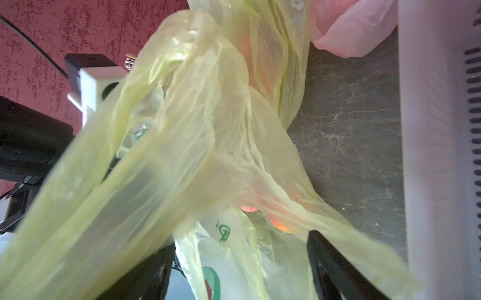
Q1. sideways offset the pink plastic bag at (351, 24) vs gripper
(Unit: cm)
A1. 11.7 centimetres to the right or so.

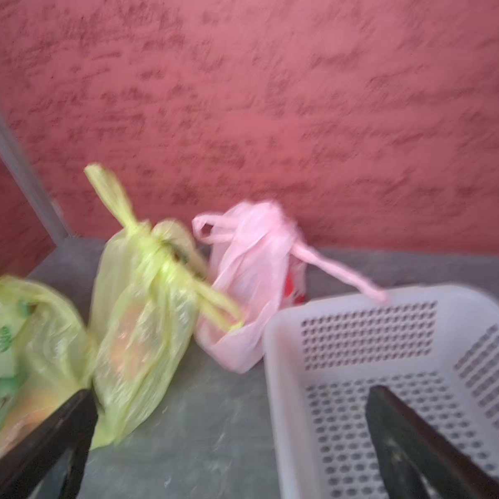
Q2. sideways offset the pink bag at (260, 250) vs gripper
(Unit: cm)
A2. 4.2 centimetres to the right or so.

